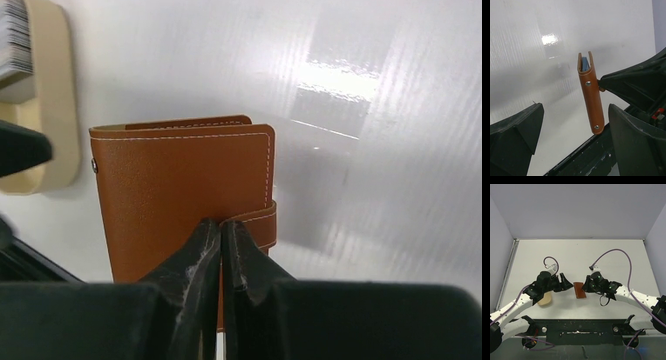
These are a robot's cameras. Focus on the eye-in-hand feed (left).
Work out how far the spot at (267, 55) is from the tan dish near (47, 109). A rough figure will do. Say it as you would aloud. twenty centimetres
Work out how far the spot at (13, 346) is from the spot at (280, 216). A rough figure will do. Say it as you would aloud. twenty-three centimetres
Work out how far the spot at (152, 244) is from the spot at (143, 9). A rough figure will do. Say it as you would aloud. twenty-two centimetres
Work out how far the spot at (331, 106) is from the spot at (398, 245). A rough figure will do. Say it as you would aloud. ten centimetres
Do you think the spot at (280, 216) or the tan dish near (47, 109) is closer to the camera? the spot at (280, 216)
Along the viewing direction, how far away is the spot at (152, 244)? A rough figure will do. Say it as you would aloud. fifteen centimetres
